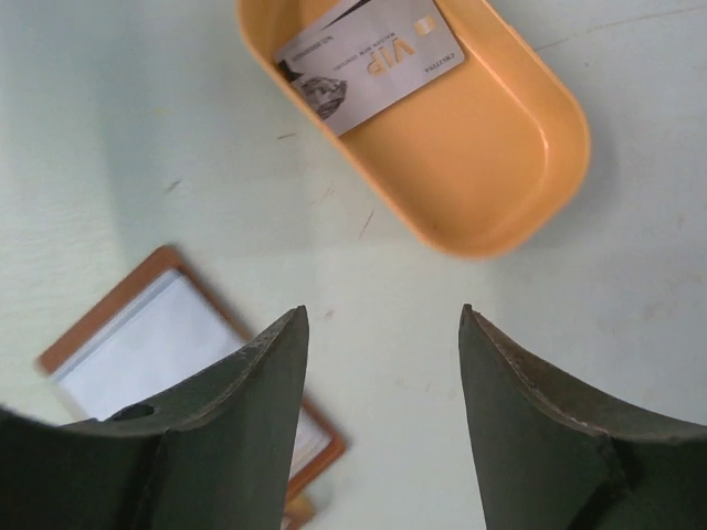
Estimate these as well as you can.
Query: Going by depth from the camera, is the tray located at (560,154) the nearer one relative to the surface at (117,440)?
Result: No
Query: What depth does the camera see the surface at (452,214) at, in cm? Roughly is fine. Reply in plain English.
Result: The camera is 27 cm from the surface at (452,214).
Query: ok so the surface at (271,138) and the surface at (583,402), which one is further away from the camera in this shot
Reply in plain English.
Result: the surface at (271,138)
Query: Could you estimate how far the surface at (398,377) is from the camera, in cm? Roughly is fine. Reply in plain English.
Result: That's 28 cm.
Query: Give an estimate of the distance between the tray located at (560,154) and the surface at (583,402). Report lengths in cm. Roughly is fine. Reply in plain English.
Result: Approximately 21 cm.
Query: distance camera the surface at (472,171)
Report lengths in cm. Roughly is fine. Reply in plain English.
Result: 27 cm or so.
